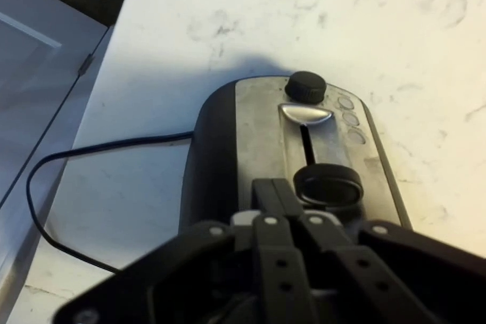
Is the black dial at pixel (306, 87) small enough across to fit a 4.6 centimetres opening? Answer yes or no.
yes
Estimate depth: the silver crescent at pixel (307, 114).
27.8 centimetres
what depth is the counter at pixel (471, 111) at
34.3 centimetres
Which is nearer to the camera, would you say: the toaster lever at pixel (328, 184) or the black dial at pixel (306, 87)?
the toaster lever
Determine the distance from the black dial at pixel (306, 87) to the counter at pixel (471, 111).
17.5 centimetres
